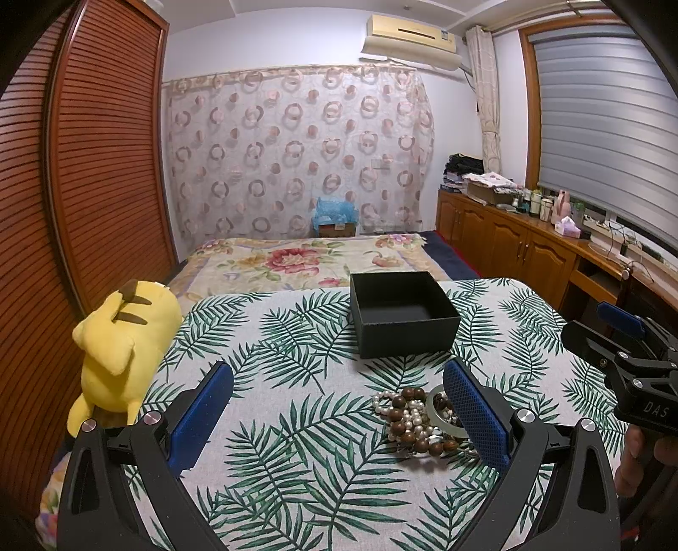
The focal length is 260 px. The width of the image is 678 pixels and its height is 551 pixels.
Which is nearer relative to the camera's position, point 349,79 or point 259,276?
point 259,276

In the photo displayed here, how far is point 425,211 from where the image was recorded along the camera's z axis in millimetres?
2294

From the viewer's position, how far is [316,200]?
2.132 metres

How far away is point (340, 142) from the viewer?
1.918 metres

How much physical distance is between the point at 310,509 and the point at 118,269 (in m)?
1.006

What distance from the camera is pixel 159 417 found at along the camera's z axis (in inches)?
2.40

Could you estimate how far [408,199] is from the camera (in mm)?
2188

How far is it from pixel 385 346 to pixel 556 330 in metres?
0.330

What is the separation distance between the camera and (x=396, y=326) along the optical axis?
294mm

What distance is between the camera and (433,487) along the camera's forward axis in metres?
0.171

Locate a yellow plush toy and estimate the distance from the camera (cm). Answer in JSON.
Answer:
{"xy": [121, 343], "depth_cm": 40.2}

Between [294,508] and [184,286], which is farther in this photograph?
[184,286]

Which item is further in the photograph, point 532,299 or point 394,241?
point 394,241

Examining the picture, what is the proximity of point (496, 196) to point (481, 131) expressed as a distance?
958 mm

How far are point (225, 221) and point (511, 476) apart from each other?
92.19 inches

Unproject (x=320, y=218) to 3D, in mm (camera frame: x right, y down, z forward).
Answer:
(-150, -581, 2122)

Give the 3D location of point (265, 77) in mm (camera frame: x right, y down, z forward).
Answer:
(-597, -1704, 1533)

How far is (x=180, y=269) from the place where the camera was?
1155 millimetres
